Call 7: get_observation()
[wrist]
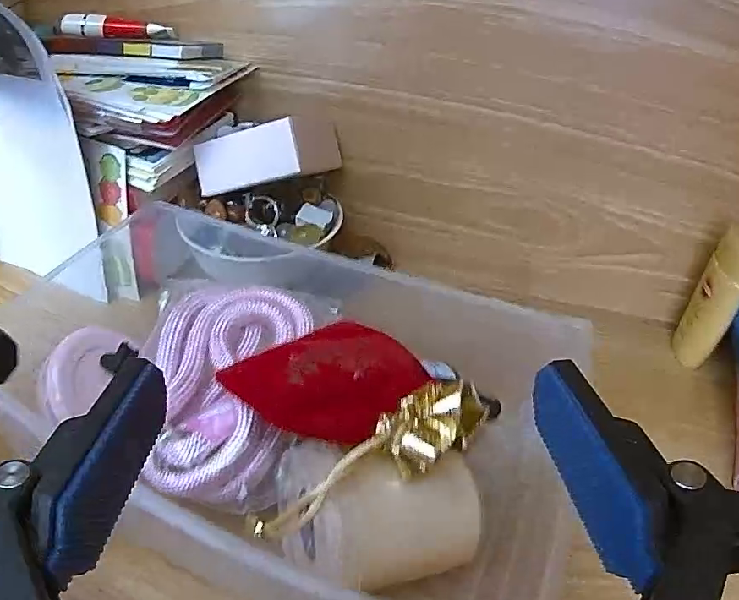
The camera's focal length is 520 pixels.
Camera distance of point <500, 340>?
25.7 centimeters
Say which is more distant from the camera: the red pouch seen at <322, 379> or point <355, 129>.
Point <355, 129>
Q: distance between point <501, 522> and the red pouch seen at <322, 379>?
12.1 centimeters
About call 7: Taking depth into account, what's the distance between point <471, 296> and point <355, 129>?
15.9 centimeters
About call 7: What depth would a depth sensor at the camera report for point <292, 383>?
19.1 centimeters
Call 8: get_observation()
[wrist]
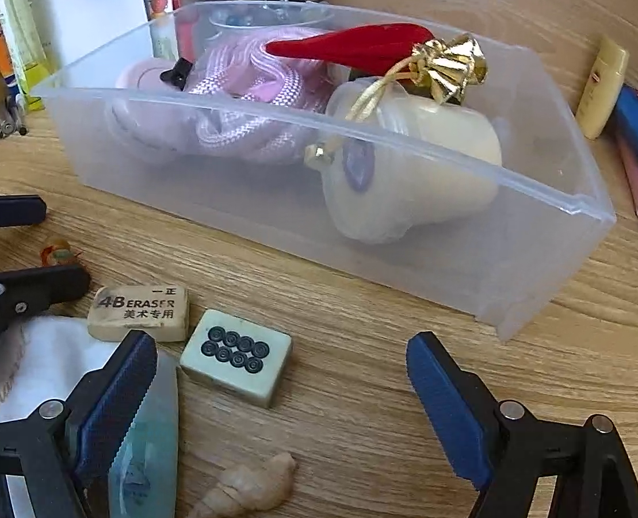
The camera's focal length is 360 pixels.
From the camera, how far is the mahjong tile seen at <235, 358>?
11.4 centimeters
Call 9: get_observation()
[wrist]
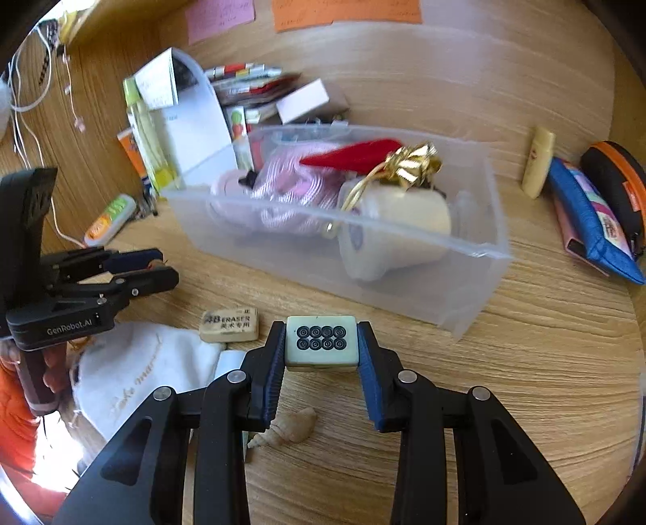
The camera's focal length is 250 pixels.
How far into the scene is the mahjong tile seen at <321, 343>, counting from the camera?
10.7 centimeters
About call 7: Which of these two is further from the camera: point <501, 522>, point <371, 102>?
Point <371, 102>
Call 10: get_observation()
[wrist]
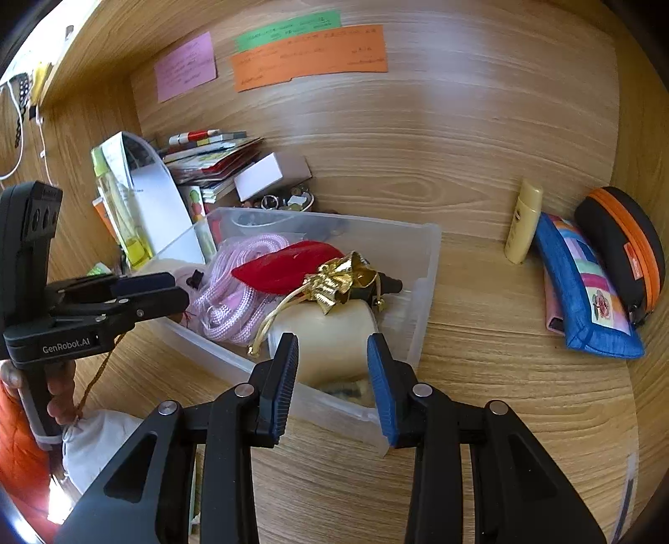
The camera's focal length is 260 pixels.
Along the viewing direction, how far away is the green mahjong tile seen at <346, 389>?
17.0 centimeters
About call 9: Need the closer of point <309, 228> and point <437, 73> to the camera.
Point <309, 228>
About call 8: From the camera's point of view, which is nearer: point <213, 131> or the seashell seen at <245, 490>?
The seashell seen at <245, 490>
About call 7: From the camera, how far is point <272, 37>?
31.8 centimeters
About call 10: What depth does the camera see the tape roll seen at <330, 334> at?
14.9 centimeters
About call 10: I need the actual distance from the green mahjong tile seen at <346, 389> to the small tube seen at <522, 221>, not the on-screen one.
25.8 centimeters
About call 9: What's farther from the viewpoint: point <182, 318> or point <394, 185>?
Point <182, 318>
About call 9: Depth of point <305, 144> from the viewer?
23.2 centimeters
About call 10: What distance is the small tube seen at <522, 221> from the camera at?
22.9 centimeters
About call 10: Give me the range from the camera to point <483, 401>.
15.3 centimeters
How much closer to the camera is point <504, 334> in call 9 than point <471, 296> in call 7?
11.6 centimeters
